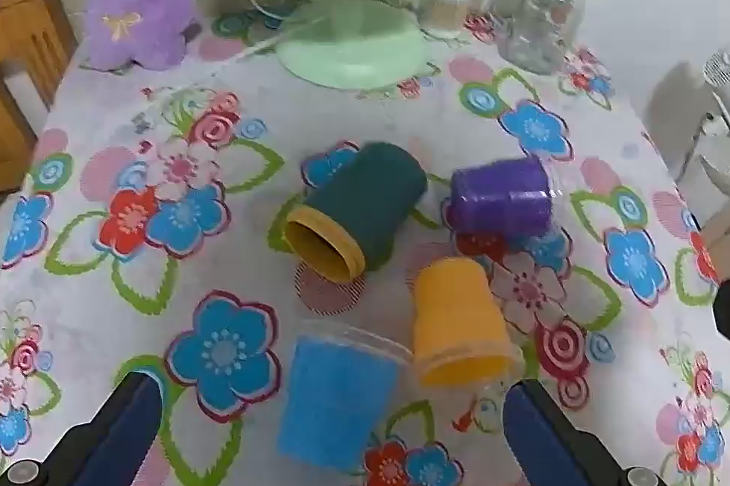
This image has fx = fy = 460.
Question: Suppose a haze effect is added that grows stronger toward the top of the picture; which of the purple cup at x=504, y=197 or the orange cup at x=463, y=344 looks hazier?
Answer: the purple cup

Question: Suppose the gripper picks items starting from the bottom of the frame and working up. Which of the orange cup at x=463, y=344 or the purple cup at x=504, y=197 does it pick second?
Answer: the purple cup

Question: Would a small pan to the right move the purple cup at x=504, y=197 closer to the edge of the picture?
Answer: no

